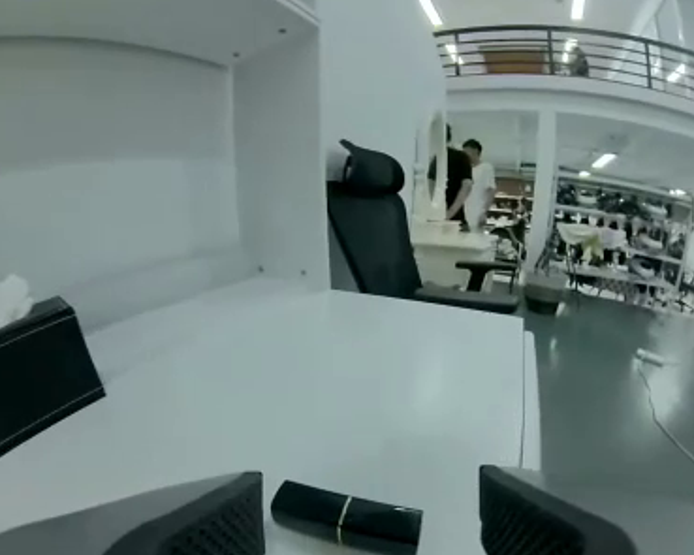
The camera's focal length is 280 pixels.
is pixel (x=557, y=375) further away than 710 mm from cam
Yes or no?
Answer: yes
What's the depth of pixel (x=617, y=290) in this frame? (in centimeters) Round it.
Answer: about 293 cm
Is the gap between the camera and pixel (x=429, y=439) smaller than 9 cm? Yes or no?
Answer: no
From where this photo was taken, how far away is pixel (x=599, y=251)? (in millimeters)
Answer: about 2899 mm
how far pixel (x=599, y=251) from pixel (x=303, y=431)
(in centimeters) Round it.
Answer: about 426 cm
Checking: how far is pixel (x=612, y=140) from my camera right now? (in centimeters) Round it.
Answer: about 268 cm
